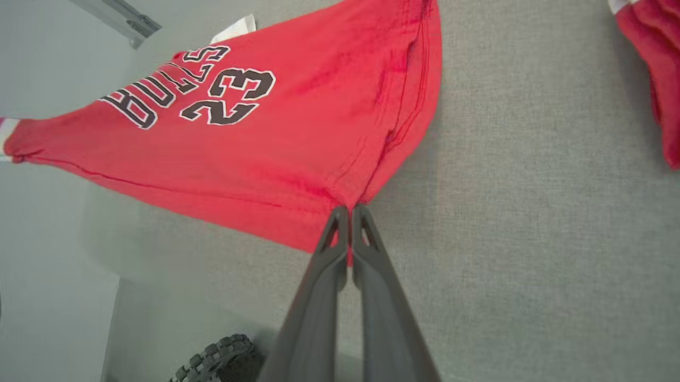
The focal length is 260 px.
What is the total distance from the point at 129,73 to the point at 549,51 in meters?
0.644

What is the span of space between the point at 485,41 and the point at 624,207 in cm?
17.0

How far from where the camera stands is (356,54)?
245mm

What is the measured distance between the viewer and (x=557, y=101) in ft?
0.645

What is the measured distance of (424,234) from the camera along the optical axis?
21.5cm

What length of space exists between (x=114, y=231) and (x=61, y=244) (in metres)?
0.203

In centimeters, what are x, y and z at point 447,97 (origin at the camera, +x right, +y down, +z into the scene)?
(9.5, -8.1, 22.9)

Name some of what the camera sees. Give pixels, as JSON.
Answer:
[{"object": "wheel", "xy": [218, 361]}, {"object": "garment", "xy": [255, 138]}]

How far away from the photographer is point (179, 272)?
0.332m

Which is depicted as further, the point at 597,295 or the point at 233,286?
the point at 233,286

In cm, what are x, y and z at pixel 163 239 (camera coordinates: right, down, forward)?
(-23.6, 6.7, 34.5)

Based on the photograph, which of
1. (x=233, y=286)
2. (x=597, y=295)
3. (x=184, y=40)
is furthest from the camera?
(x=184, y=40)

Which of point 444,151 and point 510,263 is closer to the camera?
point 510,263

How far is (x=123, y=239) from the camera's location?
1.261ft

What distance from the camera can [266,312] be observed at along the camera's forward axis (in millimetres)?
276

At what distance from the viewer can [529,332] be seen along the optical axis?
0.183 meters

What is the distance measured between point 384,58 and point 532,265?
205 mm

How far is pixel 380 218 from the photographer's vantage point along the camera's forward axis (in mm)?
231
